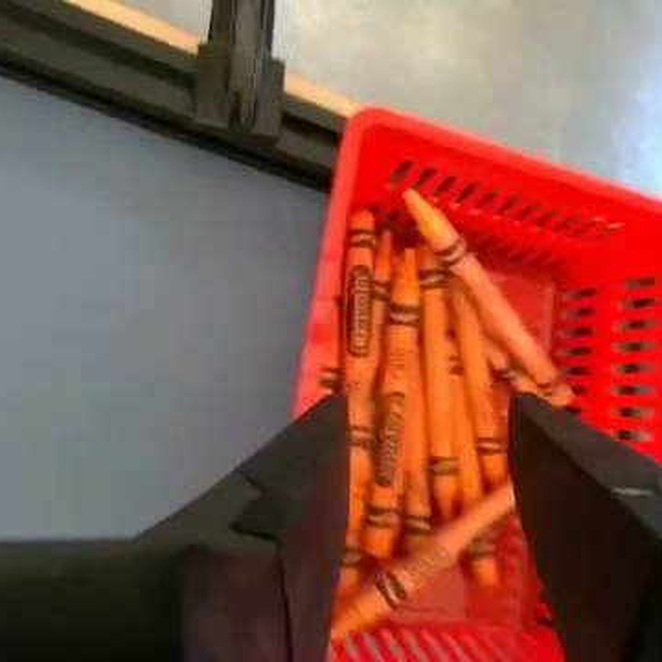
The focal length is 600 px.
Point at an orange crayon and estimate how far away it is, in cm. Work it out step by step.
Position in the image: (401, 357)
Edges: (379, 558), (411, 249)
Size in the image = √((411 - 379)² + (558 - 249)²) = 311 px
Real size ≈ 9.0 cm
Distance = focal length · real size / size in the image = 600 · 9.0 / 311 = 17.4 cm
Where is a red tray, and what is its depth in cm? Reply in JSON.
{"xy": [585, 247], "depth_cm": 19.8}
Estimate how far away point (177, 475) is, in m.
0.176
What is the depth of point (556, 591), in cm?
8.5
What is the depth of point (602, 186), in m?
0.171
